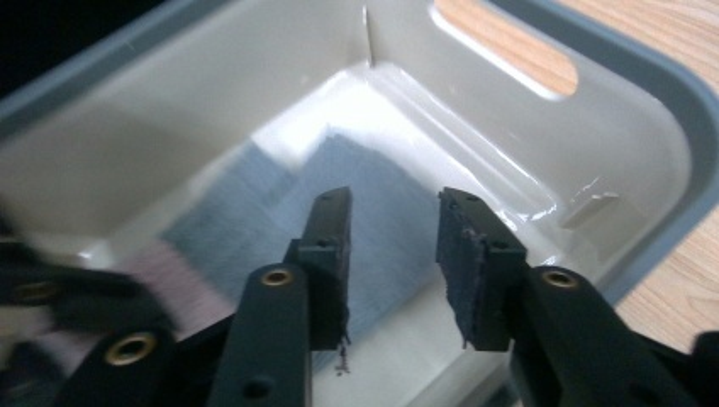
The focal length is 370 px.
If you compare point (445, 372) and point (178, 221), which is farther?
point (178, 221)

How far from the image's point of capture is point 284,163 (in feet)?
0.725

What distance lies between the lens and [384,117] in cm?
22.6

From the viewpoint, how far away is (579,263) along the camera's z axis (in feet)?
0.582

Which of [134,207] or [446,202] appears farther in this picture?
[134,207]

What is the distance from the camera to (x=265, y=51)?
0.653 ft

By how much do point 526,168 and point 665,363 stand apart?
0.480 feet

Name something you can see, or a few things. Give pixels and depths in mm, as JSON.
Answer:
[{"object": "pale plastic bin", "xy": [594, 128], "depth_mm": 146}]

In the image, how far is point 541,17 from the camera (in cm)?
13.5

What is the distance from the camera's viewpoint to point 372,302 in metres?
0.180

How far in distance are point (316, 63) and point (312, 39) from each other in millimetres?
16

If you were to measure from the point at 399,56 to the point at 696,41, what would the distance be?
7.11 inches

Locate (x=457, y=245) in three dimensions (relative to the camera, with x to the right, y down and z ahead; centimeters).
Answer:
(2.4, 1.0, 9.2)

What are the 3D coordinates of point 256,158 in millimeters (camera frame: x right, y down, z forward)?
(-62, -27, 225)

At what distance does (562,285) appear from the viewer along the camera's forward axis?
0.068 meters

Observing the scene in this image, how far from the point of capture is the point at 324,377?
0.169 metres

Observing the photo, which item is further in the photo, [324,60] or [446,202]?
[324,60]
